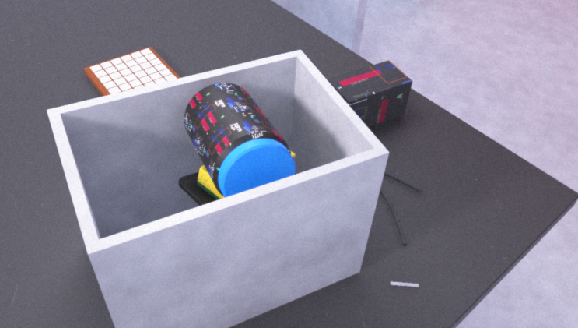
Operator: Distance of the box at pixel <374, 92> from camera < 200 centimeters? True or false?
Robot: True
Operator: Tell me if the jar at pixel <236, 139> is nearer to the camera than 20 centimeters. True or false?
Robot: False
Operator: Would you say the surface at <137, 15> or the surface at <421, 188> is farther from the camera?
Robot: The surface at <137, 15> is the farther one.
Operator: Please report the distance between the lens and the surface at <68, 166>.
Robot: About 52 centimeters.
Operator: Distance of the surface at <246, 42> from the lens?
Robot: 107 centimeters, roughly.
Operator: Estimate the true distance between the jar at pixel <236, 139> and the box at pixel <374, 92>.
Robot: Somewhere around 39 centimeters.
